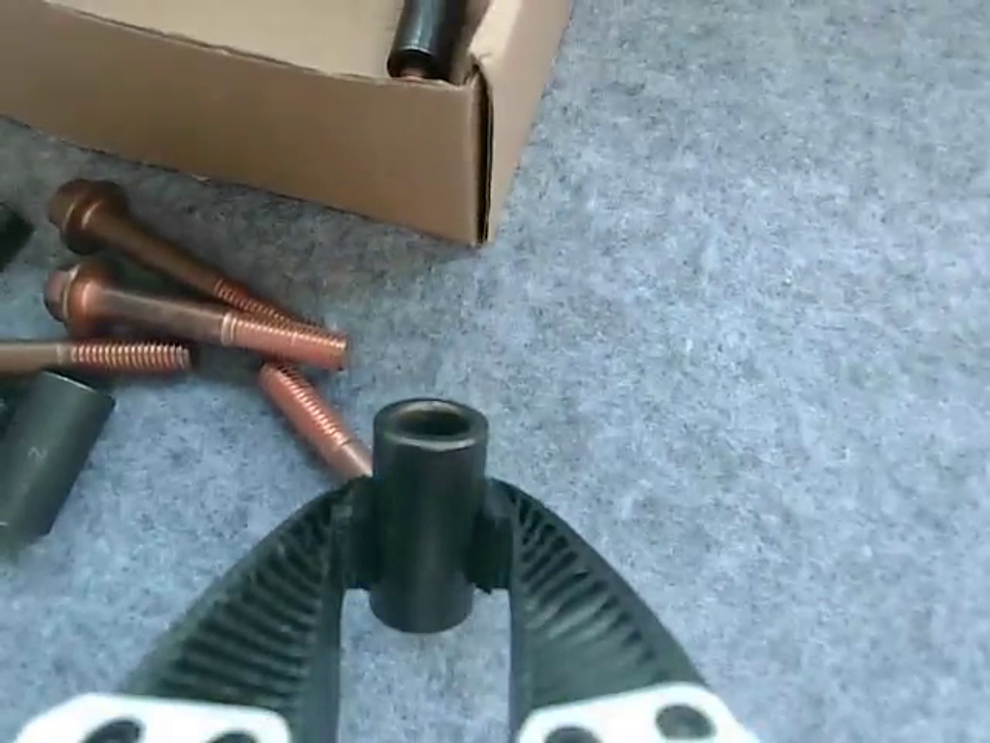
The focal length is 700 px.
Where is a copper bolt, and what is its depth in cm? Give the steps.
Location: (84, 297)
Edges: (47, 288), (311, 329)
Span in pixels = √((311 − 47)² + (329 − 288)²) = 267 px
Real span ≈ 6.1 cm
Distance = focal length × real span ÷ span in pixels = 700 × 6.1 ÷ 267 = 16.0 cm
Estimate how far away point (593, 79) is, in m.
0.205
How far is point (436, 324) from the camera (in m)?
0.178
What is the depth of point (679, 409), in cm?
17.1
